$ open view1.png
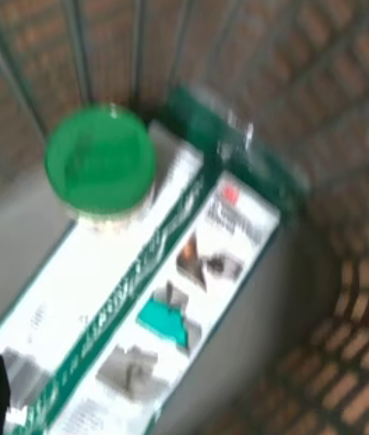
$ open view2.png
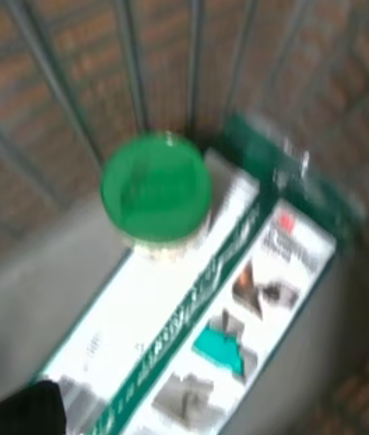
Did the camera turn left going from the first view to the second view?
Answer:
yes
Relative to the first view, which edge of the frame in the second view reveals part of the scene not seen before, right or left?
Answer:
left
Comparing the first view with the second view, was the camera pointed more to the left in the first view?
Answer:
no
